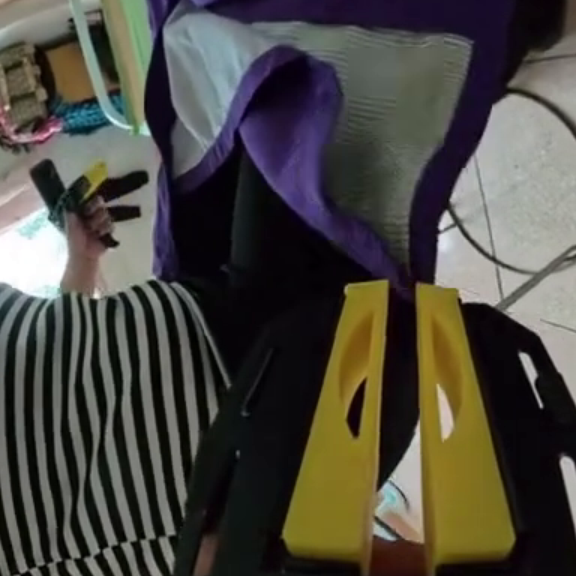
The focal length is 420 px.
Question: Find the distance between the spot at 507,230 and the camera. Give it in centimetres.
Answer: around 96.0 cm

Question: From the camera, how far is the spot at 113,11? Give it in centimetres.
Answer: around 103.8 cm

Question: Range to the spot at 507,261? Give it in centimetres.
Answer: around 100.2 cm

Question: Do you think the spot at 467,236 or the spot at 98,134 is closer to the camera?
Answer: the spot at 467,236

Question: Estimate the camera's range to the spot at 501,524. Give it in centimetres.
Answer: around 5.4 cm

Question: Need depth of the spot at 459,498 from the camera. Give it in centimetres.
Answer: around 6.0 cm

